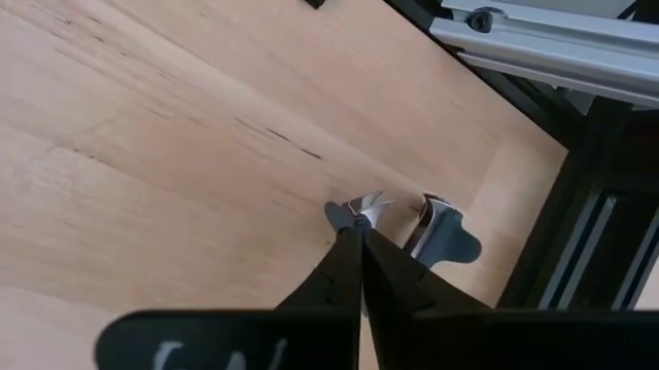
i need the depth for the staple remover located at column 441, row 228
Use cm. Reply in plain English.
The distance from the camera to the staple remover located at column 441, row 228 is 14.5 cm.
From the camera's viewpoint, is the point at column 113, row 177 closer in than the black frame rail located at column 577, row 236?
yes
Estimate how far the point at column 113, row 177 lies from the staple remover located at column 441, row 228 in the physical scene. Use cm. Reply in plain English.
The Euclidean distance from the staple remover located at column 441, row 228 to the point at column 113, row 177 measures 12.7 cm.
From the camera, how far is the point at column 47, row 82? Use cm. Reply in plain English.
The estimated depth of the point at column 47, row 82 from the camera is 10.1 cm.
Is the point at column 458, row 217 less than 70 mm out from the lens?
no
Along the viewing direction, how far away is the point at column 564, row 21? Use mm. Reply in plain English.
From where the picture was taken, the point at column 564, row 21 is about 127 mm away.
